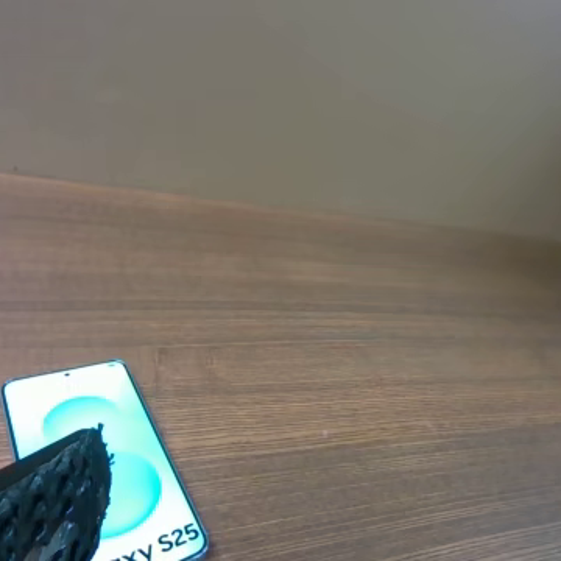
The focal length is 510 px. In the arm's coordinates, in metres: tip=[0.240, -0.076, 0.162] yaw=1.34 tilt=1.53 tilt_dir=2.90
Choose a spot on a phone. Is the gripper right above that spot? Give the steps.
Phone: at (59, 402)
Where the gripper would land: below the image
Gap right in the image ≈ -0.129 m
Gap up in the image ≈ 0.151 m
Image right, in the arm's axes = (cos(yaw), sin(yaw)) = (cos(1.34), sin(1.34)) = (0.229, 0.973)
Image up, in the arm's axes = (-sin(yaw), cos(yaw)) = (-0.973, 0.229)
Move = gap right * image right + gap up * image up = -0.129 * (0.229, 0.973) + 0.151 * (-0.973, 0.229) = (-0.176, -0.091) m
Target = tip + move = (0.240, -0.076) + (-0.176, -0.091) = (0.064, -0.167) m
Distance to move = sqrt((-0.176)^2 + (-0.091)^2) = 0.198 m
Lined up (within 0.02 m)? 0.198 >= 0.02, so no
